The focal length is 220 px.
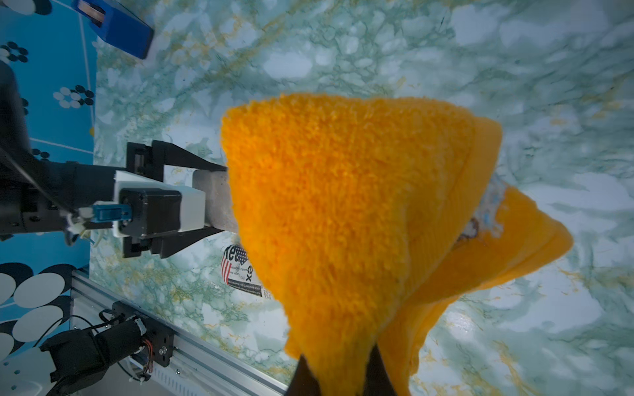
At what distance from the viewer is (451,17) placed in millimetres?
263

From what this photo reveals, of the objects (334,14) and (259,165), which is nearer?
(259,165)

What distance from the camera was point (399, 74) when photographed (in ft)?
0.929

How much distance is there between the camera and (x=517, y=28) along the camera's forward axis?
0.789ft

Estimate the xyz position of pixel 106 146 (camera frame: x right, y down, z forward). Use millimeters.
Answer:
(-543, -107, 538)

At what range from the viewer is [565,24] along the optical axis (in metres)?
0.226

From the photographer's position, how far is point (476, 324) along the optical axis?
251mm

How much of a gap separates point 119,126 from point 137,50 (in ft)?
0.563

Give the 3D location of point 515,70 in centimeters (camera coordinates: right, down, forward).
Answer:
(20.2, -12.6, 24.1)

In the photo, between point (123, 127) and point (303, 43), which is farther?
point (123, 127)

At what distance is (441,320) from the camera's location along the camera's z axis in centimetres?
26.4

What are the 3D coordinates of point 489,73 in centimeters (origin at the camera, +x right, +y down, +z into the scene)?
(18.0, -12.6, 24.9)

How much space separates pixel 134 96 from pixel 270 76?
0.364 m

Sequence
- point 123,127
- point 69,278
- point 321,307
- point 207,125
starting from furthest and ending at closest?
point 69,278 → point 123,127 → point 207,125 → point 321,307

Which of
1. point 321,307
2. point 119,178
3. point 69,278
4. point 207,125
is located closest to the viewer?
point 321,307

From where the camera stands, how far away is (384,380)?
59mm

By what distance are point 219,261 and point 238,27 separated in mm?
378

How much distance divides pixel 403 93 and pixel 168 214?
279 mm

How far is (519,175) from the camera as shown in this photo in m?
0.239

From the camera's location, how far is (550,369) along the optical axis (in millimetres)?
227

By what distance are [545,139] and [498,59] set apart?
96 mm

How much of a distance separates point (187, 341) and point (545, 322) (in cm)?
55.0

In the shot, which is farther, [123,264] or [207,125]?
[123,264]
